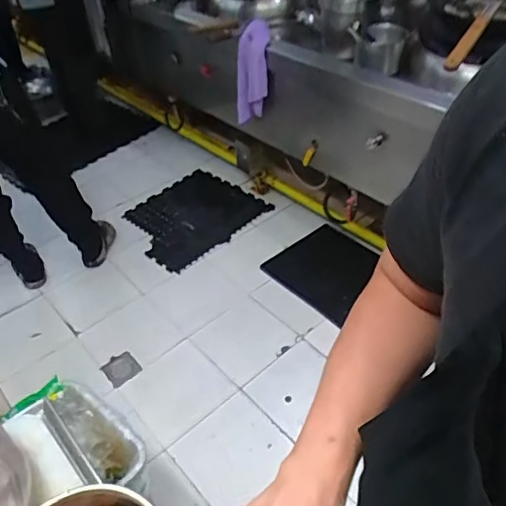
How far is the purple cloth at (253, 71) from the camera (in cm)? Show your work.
Opposite edges: (252, 20), (248, 120)
Actual size ≈ 35.4 cm
Size in the image = √((252 − 248)² + (120 − 20)²) = 100 px
Focal length ≈ 510 px
Depth = focal length × actual size / size in the image = 510 × 35.4 / 100 = 180.5 cm
